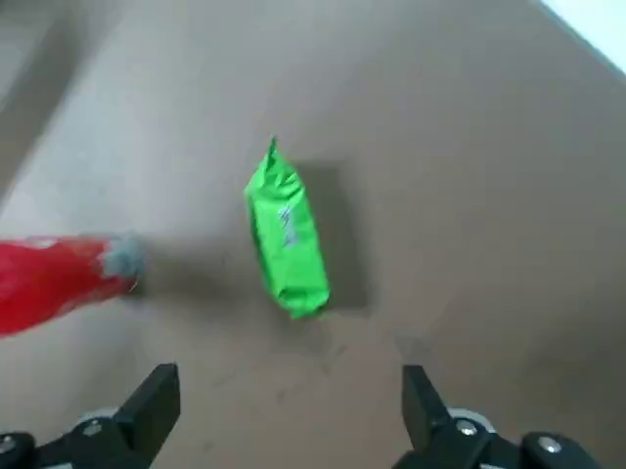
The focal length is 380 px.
How far is the point at (288, 124) located from the point at (381, 30) in metres?
Answer: Around 0.10 m.
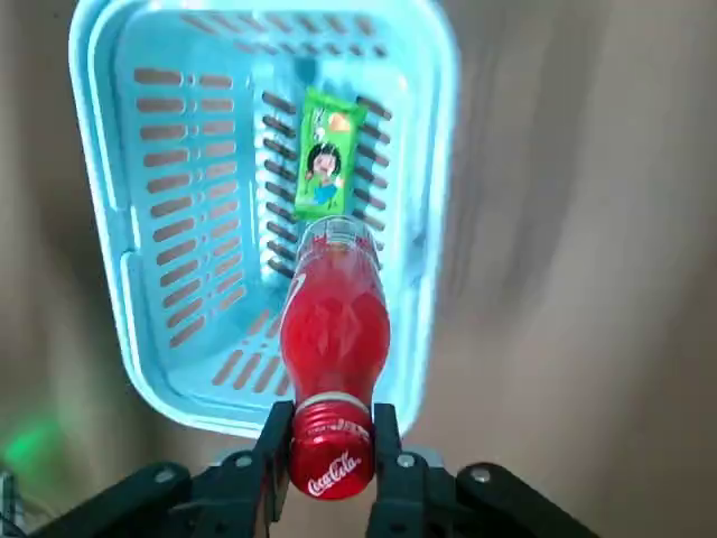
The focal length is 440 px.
How far is the basket at pixel (126, 281) located from the point at (576, 198) in metres?
Answer: Around 0.40 m.
